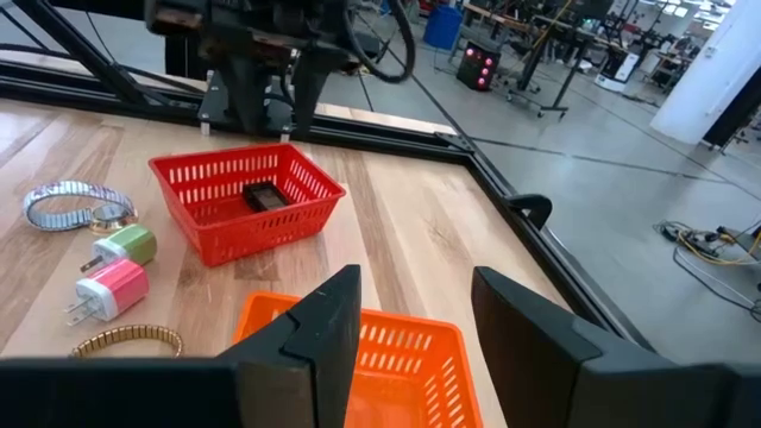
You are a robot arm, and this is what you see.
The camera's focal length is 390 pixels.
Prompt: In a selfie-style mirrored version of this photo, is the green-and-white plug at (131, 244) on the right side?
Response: yes

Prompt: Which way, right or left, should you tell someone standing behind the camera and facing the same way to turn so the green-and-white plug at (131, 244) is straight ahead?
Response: left

